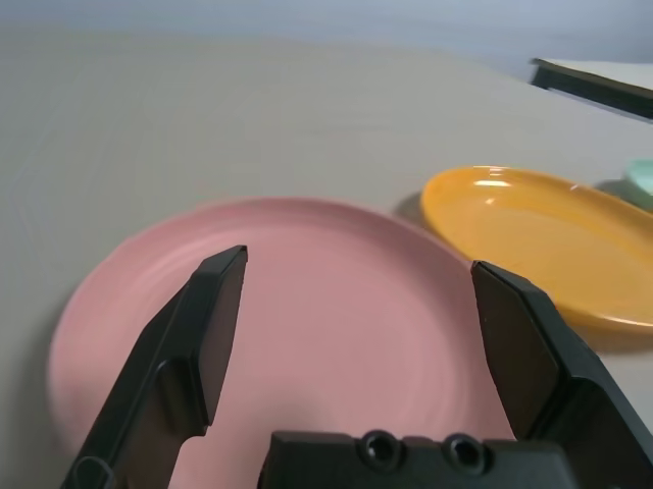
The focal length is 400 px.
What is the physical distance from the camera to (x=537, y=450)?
6.0 centimetres

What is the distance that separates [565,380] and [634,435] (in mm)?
13

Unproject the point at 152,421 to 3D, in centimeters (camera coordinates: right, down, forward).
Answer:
(-3.1, 3.2, 7.2)

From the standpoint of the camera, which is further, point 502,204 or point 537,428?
point 502,204

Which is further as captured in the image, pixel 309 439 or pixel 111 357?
pixel 111 357

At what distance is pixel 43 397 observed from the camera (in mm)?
160

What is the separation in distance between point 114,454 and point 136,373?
16 mm

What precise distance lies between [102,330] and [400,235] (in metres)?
0.172

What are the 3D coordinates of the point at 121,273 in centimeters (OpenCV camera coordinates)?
(-10.1, 1.3, 19.9)

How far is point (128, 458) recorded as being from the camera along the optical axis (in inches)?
2.48

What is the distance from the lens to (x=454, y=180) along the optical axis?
1.125 ft

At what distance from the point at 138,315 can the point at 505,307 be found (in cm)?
16.3

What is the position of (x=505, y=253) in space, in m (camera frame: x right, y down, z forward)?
(0.132, 0.005, 0.295)

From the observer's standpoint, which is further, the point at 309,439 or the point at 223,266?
the point at 223,266

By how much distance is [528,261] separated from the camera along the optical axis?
290 mm

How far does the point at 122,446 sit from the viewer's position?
6.2 cm

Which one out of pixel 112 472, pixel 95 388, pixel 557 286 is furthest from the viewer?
pixel 557 286

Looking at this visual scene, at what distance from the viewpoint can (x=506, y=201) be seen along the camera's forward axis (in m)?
0.357

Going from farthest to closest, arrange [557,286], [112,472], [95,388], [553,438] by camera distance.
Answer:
[557,286], [95,388], [553,438], [112,472]

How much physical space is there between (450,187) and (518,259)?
0.275 feet

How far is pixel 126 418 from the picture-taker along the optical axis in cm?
6.6

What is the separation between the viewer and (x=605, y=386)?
0.246 ft

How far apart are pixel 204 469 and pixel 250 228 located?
145 mm
